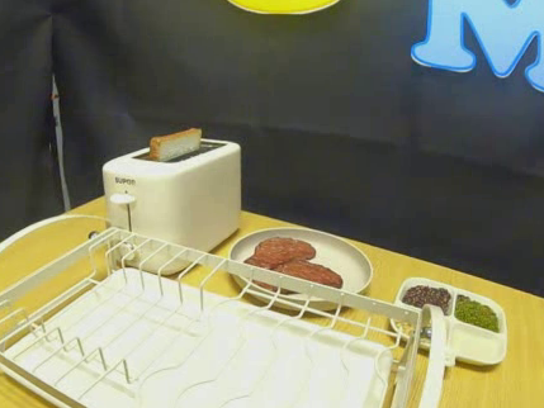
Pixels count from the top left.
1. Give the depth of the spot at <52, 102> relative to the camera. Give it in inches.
38.0 in
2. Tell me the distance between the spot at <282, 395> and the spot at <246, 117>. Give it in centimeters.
63.9 cm
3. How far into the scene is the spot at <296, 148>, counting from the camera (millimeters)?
810 mm
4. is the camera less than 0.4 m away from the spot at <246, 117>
No
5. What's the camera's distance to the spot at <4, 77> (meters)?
0.812 m
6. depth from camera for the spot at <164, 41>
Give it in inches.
32.8 in
